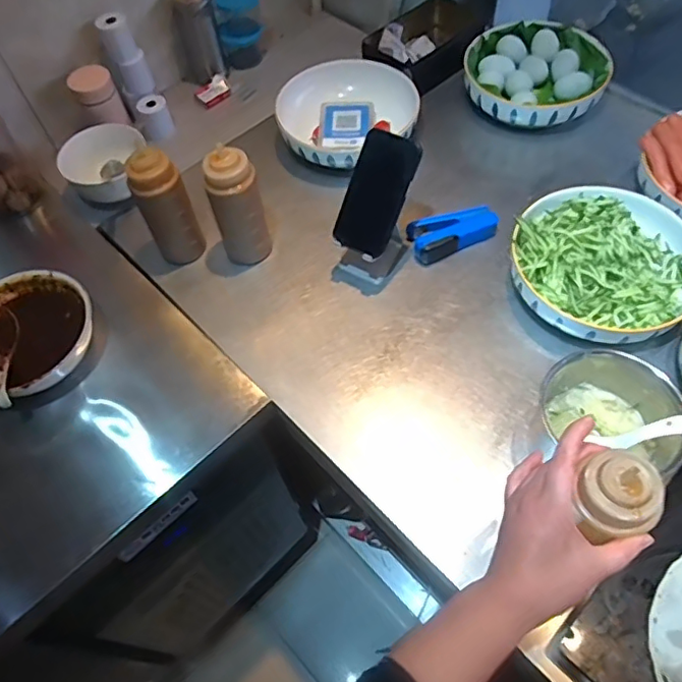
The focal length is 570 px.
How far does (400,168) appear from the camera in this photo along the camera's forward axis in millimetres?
691

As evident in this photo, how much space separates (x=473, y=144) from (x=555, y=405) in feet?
1.676

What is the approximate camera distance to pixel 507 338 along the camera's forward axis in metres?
0.727

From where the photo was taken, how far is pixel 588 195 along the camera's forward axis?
0.757 metres

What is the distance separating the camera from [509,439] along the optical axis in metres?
0.656

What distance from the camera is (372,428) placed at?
26.54 inches

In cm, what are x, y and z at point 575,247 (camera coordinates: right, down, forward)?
(29.8, -11.8, 72.3)

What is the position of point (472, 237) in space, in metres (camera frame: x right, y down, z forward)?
(0.183, -0.144, 0.792)

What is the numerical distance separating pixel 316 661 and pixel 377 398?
84.0cm

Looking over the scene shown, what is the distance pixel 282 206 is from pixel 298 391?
12.88 inches

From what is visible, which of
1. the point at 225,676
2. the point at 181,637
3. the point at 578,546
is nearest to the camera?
the point at 578,546

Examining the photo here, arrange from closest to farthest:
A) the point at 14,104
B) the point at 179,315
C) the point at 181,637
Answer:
the point at 179,315
the point at 14,104
the point at 181,637

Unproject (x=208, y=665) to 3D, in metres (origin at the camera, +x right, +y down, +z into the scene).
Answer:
(-0.278, 0.679, 1.194)

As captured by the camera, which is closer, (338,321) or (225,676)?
(338,321)

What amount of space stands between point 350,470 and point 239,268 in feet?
1.118

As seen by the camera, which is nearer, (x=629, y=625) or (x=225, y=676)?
(x=629, y=625)

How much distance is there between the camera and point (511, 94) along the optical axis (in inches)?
36.17

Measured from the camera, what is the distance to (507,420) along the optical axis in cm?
66.6

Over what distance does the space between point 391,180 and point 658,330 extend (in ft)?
1.163

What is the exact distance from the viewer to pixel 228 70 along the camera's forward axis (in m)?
1.053

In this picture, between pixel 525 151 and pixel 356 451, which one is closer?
pixel 356 451

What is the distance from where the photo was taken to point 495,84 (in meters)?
0.908

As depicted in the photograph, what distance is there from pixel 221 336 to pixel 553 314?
41.3 cm
